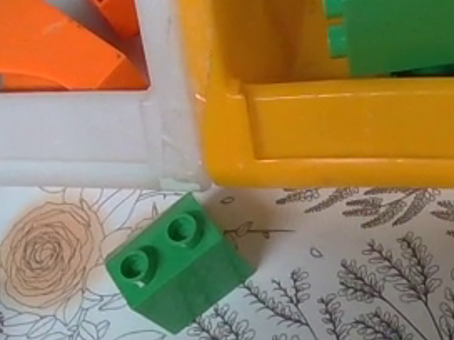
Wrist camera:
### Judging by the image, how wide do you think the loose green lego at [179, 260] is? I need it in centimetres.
3.1 centimetres wide.

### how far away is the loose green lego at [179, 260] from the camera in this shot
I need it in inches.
I'd estimate 6.9 inches.

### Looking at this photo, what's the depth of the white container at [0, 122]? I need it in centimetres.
Roughly 19.4 centimetres from the viewpoint.

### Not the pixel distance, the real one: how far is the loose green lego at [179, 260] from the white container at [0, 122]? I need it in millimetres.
My estimate is 72 millimetres.

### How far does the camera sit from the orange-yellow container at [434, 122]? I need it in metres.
I'd estimate 0.162 metres.

